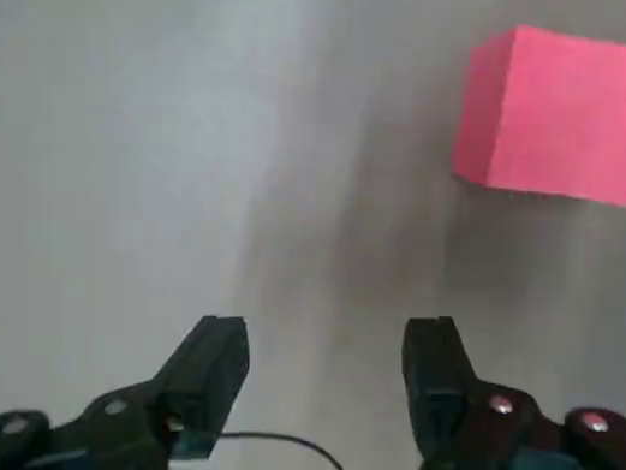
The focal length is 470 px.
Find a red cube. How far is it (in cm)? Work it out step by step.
Pixel: (564, 109)
Edge pixels: (549, 192), (576, 37)
Size in the image = √((576 − 549)² + (192 − 37)²) = 157 px
Actual size ≈ 5.6 cm
Distance from the camera = focal length × actual size ÷ size in the image = 470 × 5.6 ÷ 157 = 16.8 cm
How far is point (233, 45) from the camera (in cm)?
21.6
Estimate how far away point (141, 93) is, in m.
0.22
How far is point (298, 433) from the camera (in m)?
0.25
